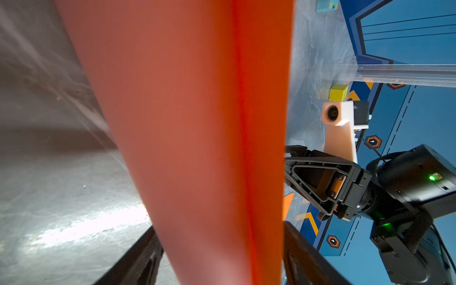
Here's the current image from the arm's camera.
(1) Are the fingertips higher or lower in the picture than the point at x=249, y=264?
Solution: Higher
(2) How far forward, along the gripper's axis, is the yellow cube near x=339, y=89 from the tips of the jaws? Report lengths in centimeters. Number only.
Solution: 32.9
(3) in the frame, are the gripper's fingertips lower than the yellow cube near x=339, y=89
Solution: Yes
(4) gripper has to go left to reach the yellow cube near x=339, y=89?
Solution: No
